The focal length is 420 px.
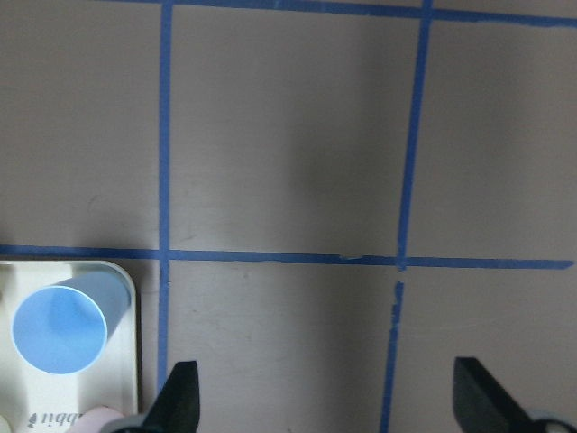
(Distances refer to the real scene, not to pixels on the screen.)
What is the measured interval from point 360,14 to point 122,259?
1.089 feet

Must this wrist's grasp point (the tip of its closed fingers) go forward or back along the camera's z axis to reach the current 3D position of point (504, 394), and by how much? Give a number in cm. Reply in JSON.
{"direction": "back", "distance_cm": 4.1}

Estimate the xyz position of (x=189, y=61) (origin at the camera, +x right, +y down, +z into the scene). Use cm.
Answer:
(-9.6, -14.5, 39.1)

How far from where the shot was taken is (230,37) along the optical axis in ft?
1.28

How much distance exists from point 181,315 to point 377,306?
0.20 m

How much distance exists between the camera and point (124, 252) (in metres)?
0.42

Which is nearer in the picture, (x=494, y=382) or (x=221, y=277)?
(x=494, y=382)

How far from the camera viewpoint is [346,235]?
1.395 feet

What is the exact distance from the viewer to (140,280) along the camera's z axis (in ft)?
1.39

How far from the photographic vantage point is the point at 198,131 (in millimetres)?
402

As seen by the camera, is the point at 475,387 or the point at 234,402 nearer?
the point at 475,387

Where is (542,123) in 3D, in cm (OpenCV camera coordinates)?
(25.1, -9.3, 41.7)

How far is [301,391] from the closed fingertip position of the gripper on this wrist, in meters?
0.32

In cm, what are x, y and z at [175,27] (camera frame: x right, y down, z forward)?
(-10.8, -17.4, 38.6)

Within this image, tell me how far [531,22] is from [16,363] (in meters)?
0.62

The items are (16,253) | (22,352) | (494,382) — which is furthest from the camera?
(16,253)

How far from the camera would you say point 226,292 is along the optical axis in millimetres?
429

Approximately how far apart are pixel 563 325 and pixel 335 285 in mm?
255

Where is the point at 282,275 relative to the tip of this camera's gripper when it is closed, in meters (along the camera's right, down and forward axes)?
(-0.022, 0.003, 0.268)

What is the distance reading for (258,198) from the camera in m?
0.41

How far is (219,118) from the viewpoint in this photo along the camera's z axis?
1.316ft

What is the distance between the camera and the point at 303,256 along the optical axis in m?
0.43

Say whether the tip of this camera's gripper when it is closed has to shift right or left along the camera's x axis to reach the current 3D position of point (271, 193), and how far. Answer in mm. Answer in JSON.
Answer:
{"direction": "left", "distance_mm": 32}

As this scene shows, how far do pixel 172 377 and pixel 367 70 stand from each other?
34.8cm

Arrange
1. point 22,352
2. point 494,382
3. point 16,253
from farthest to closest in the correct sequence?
point 16,253 → point 22,352 → point 494,382

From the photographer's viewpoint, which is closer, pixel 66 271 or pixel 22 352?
pixel 22 352

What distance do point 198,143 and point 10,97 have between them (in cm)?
17.9
